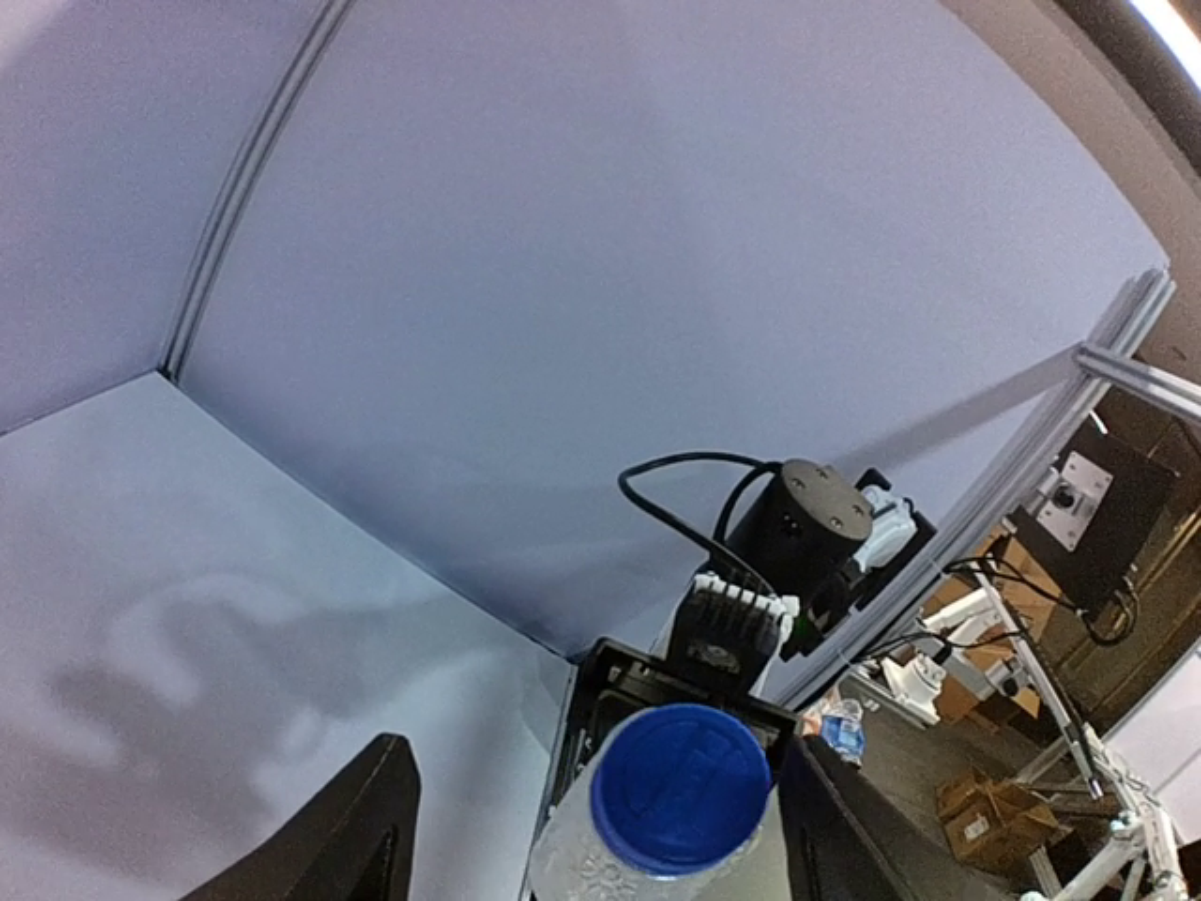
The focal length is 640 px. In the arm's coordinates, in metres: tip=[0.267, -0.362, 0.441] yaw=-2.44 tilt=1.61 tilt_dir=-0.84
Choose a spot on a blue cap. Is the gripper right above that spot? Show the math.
Blue cap: pixel (682, 783)
Spot straight below the gripper: (575, 789)
Gap right in the picture ≈ 0.016 m
Gap up in the picture ≈ 0.003 m
Picture right, in the arm's axes = (cos(yaw), sin(yaw)) = (cos(-2.44), sin(-2.44)) = (-0.764, -0.645)
Picture up, in the arm's axes = (-sin(yaw), cos(yaw)) = (0.645, -0.764)
Move = gap right × picture right + gap up × picture up = 0.016 × (-0.764, -0.645) + 0.003 × (0.645, -0.764) = (-0.010, -0.013) m
Target = tip + move = (0.267, -0.362) + (-0.010, -0.013) = (0.257, -0.375) m
Distance to move = √((-0.010)² + (-0.013)²) = 0.016 m
Lined up (within 0.02 m)? 0.016 < 0.02, so yes
